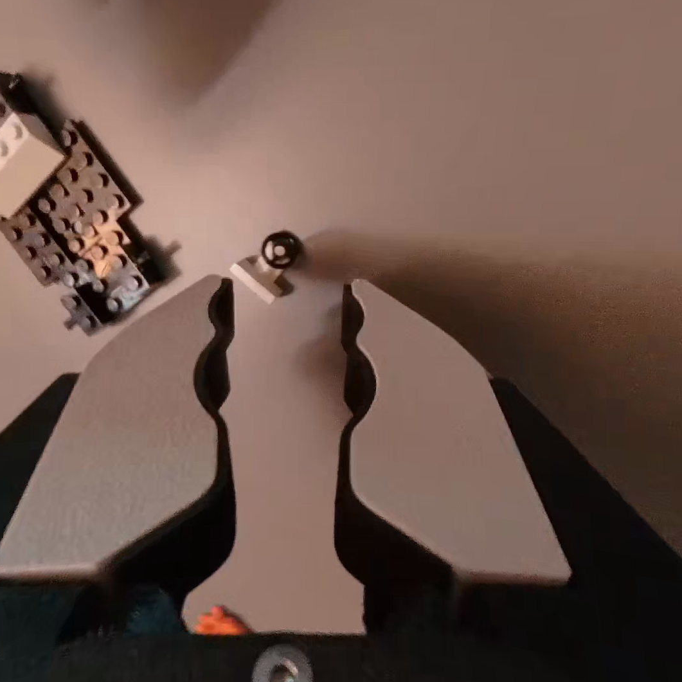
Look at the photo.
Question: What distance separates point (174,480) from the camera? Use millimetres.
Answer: 72 mm.

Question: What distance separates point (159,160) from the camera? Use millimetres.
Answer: 152 mm.

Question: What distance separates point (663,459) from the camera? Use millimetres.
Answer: 154 mm.

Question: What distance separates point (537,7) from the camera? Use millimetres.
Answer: 124 mm.

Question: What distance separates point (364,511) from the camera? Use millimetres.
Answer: 71 mm.

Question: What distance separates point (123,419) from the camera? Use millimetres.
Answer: 80 mm.

